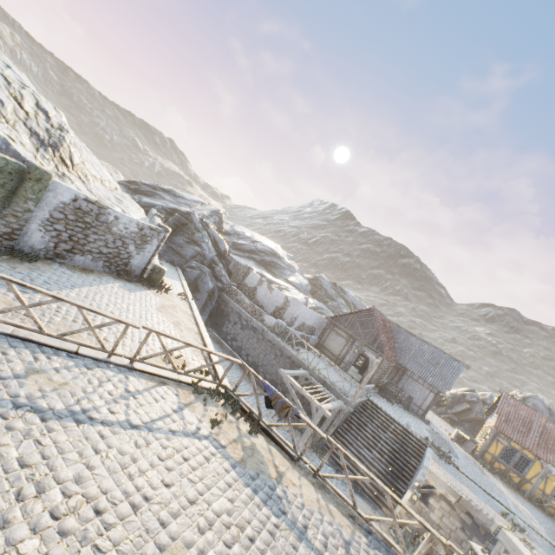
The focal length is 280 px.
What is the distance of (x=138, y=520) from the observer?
4.48 meters

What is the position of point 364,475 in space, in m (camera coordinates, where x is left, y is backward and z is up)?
(-4.93, -15.71, -11.22)

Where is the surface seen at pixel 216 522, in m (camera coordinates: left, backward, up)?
(1.14, -5.20, -4.59)

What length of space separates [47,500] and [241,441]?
179 inches

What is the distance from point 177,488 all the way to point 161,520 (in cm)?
68

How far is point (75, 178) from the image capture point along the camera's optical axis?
16.2 metres

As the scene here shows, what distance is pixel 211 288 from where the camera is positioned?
23391mm

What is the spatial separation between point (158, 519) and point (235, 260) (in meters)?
24.0

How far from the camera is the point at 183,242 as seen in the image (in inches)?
944

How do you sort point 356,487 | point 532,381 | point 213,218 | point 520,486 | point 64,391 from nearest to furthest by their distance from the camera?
1. point 64,391
2. point 356,487
3. point 520,486
4. point 213,218
5. point 532,381

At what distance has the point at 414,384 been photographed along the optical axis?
25.2 metres

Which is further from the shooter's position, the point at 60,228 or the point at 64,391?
the point at 60,228

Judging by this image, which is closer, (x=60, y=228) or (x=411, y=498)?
(x=60, y=228)

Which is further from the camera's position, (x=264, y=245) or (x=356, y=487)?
(x=264, y=245)

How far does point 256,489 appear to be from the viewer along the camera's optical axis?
21.2 ft

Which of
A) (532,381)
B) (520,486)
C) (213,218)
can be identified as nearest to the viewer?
(520,486)

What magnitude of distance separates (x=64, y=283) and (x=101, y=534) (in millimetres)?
8733

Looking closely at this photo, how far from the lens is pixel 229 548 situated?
4898 millimetres

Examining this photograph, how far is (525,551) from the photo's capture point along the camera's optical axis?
446 centimetres

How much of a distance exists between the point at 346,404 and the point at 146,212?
23585 millimetres

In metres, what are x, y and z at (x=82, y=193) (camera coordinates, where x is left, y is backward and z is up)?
(7.65, -10.91, 3.29)

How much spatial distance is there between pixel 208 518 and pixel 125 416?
273cm

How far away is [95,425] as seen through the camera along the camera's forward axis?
5602mm
